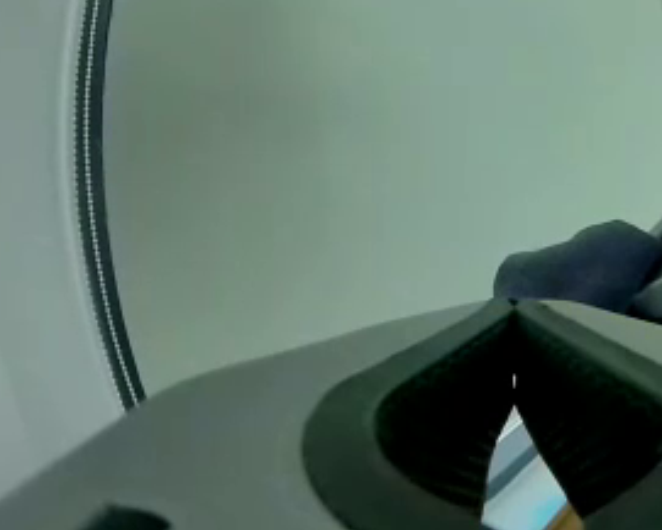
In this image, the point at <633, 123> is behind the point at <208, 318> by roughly 31 cm.
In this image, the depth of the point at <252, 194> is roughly 42 cm.
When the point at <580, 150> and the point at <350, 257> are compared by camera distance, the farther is the point at <580, 150>.
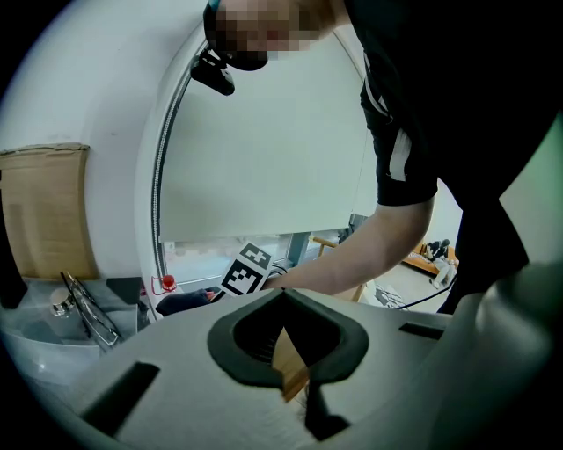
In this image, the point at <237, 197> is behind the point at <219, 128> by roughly 12 cm.
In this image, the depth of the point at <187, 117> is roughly 29 cm.
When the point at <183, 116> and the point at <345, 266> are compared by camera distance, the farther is the point at <183, 116>.
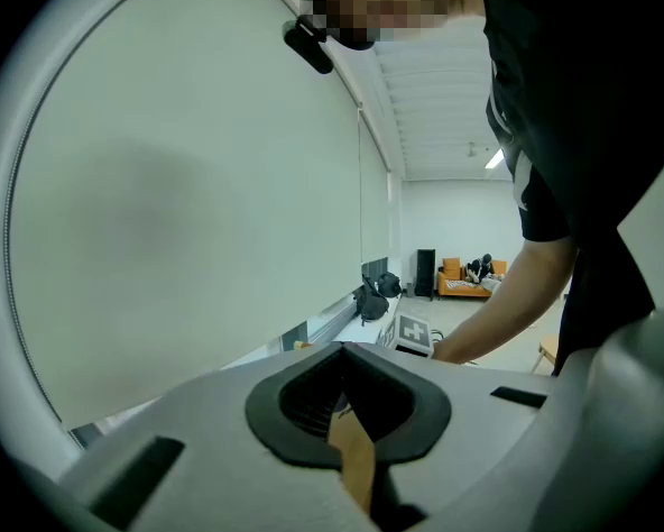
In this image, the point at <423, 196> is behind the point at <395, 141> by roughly 126 cm.
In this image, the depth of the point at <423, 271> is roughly 347 cm.
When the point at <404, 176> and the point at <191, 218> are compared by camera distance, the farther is the point at <404, 176>.
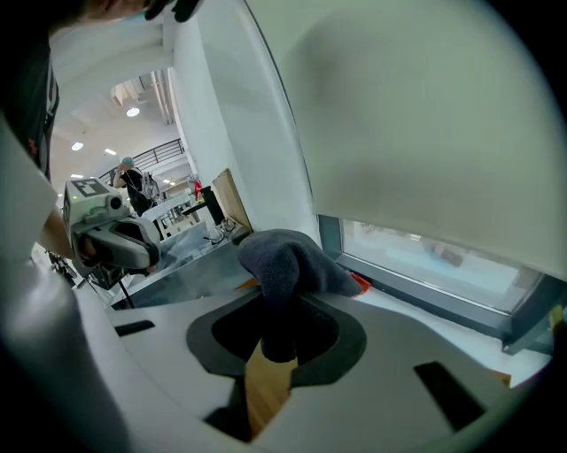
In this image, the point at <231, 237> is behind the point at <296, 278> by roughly 28 cm.
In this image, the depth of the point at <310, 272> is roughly 10 cm.
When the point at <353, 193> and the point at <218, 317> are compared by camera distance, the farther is the point at <353, 193>.
